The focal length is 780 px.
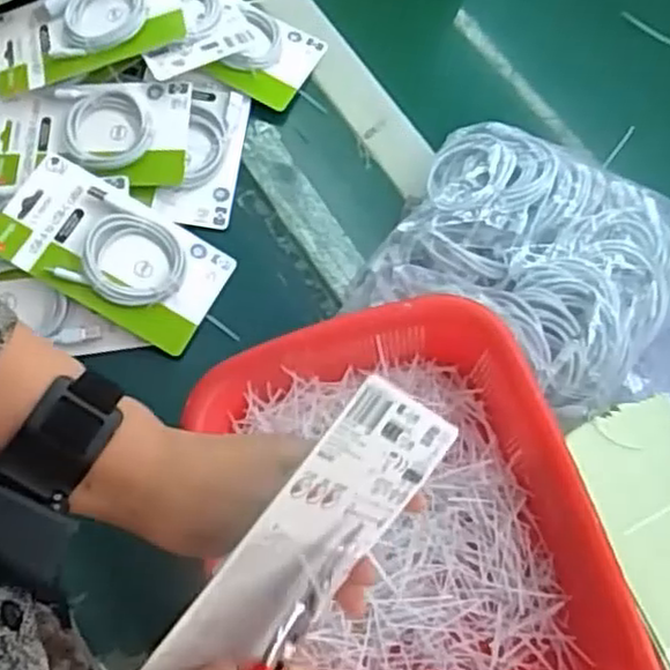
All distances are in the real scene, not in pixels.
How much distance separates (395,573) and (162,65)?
468mm

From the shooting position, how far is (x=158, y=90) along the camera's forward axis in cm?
68.8

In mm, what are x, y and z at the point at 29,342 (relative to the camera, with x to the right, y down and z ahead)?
(-139, 3, 356)

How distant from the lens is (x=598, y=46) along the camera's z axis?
3.272 feet

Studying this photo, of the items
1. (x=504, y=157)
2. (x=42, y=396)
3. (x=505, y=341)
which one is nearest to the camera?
(x=42, y=396)

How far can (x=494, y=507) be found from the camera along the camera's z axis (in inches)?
21.95

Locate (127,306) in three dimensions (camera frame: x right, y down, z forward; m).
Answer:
(-0.167, -0.023, 0.632)

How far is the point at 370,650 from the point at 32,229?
16.32 inches

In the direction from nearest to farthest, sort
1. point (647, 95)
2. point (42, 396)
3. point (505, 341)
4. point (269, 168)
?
point (42, 396) → point (505, 341) → point (269, 168) → point (647, 95)

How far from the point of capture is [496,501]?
0.56 meters

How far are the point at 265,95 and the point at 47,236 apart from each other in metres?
0.24

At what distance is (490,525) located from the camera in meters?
0.56

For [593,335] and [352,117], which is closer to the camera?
[593,335]

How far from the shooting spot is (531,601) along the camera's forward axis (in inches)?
21.35

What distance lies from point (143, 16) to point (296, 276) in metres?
0.27

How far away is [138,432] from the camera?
1.207 feet

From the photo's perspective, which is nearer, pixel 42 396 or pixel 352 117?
pixel 42 396

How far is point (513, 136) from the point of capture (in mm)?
655

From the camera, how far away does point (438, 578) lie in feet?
1.81

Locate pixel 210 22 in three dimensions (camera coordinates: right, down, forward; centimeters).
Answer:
(-11.3, -28.5, 70.7)

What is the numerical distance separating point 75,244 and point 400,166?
293mm

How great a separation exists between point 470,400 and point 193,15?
429 millimetres

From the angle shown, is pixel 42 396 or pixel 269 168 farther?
pixel 269 168
